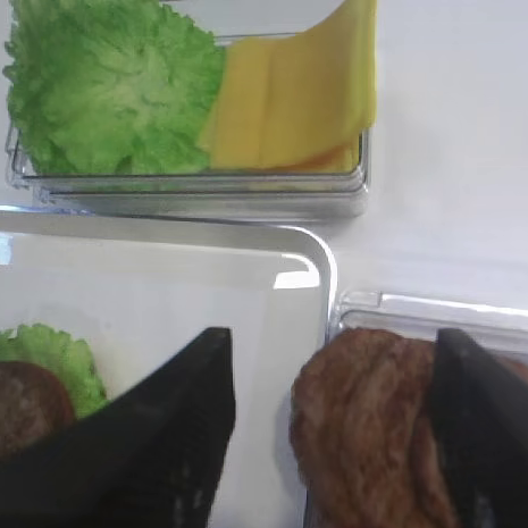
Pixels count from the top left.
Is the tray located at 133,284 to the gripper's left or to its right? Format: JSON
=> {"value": "left"}
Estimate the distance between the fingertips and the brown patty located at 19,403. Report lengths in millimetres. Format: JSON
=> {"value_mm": 242}
